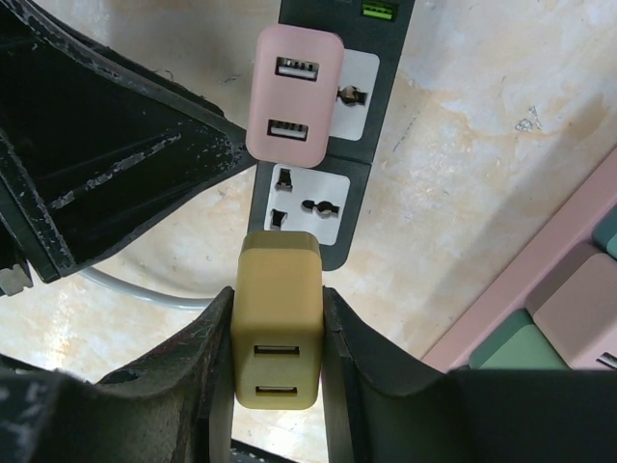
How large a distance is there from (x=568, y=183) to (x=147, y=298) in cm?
23.2

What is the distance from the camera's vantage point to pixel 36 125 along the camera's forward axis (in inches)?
4.33

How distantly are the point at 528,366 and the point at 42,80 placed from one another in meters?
0.207

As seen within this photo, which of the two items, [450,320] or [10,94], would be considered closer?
[10,94]

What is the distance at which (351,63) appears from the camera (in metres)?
0.162

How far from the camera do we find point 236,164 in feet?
0.526

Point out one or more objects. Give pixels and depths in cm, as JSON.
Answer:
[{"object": "pink plug", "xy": [290, 96], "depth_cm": 12.4}, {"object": "yellow plug", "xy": [278, 318], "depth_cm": 11.1}, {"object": "empty socket", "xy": [309, 207], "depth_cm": 19.2}]

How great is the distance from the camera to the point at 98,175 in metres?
0.127

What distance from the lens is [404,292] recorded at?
238mm

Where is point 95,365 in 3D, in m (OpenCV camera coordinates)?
(-0.144, 0.090, 0.275)

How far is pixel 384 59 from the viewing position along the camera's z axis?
0.527 ft

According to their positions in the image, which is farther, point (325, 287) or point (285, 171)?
point (285, 171)

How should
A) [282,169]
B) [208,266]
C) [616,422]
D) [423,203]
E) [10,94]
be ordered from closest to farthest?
[616,422] → [10,94] → [282,169] → [423,203] → [208,266]

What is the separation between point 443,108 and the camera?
0.642 ft

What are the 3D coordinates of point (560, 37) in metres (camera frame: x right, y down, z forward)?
(0.108, -0.083, 0.181)

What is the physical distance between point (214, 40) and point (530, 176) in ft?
0.537

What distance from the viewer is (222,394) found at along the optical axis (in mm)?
94

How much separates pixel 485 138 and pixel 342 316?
135 millimetres
